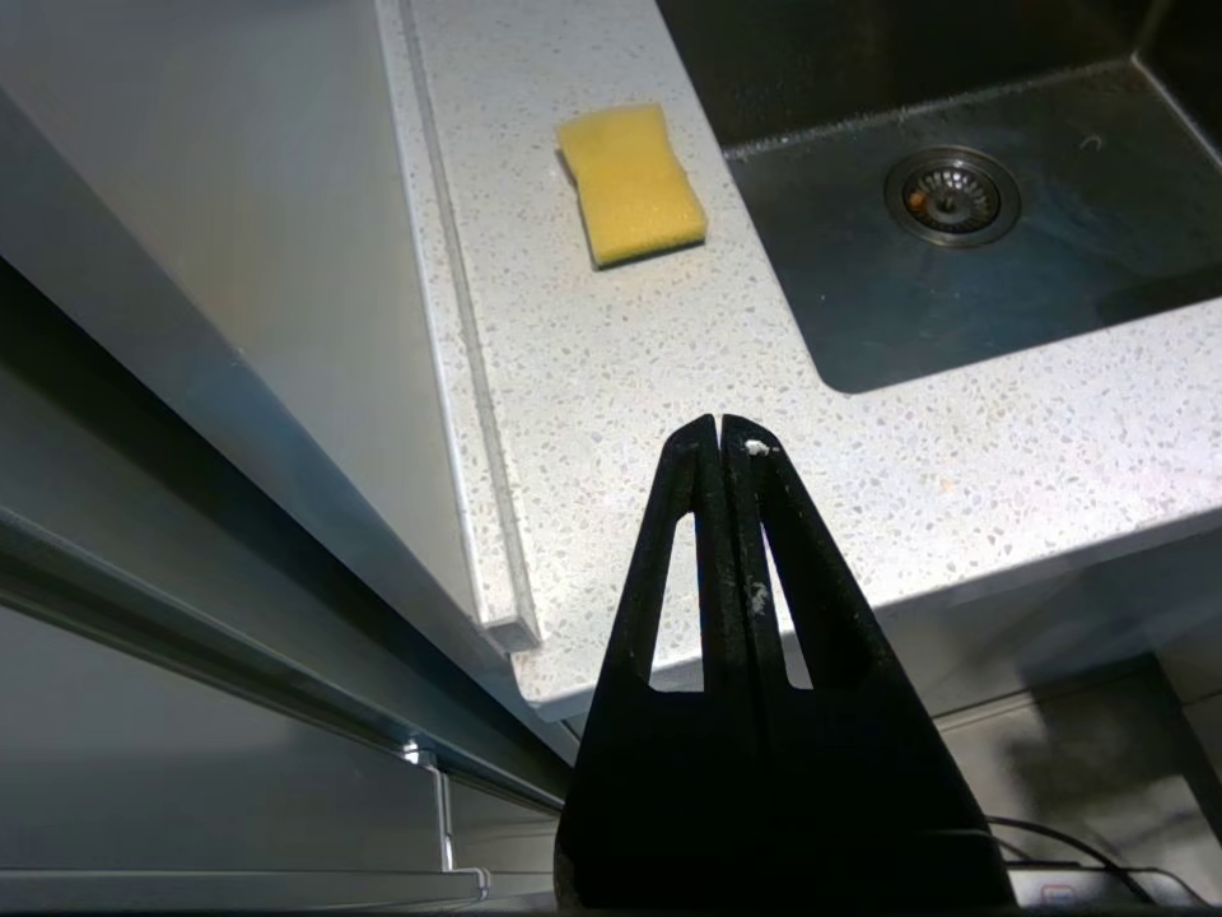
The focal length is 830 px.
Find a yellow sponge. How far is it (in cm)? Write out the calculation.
Pixel: (638, 201)
Opposite edges: (580, 196), (680, 166)
Size in the image = √((680 - 580)² + (196 - 166)²) = 104 px
Actual size ≈ 5.3 cm
Depth = focal length · actual size / size in the image = 830 · 5.3 / 104 = 42.3 cm
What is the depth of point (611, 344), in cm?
39.8
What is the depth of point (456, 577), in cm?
27.4
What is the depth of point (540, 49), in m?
0.502
